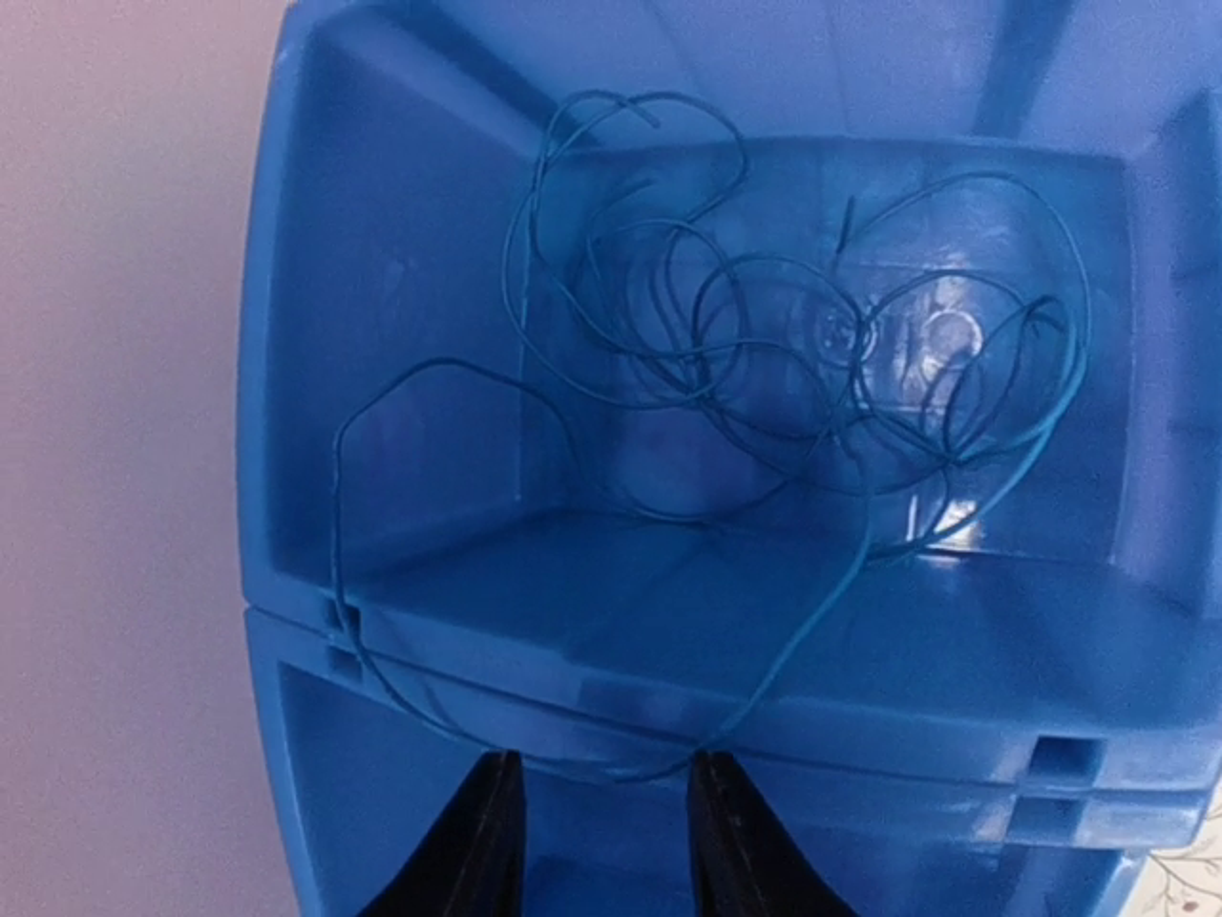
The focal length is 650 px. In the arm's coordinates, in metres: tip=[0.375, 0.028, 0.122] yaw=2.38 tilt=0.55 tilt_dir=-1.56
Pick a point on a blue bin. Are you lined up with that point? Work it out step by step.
Blue bin: pixel (1007, 688)
Spot straight below the gripper: (626, 756)
Gap right in the picture ~ 0.062 m
Gap up in the picture ~ 0.013 m
Picture right, in the arm's axes = (cos(yaw), sin(yaw)) = (cos(2.38), sin(2.38)) = (-0.724, 0.690)
Picture up, in the arm's axes = (-sin(yaw), cos(yaw)) = (-0.690, -0.724)
Move = gap right * picture right + gap up * picture up = 0.062 * (-0.724, 0.690) + 0.013 * (-0.690, -0.724) = (-0.054, 0.033) m
New position = tip + move = (0.375, 0.028) + (-0.054, 0.033) = (0.321, 0.061) m
Distance to move = sqrt((-0.054)**2 + 0.033**2) = 0.063 m
Lined up (within 0.02 m)? 0.063 >= 0.02, so no
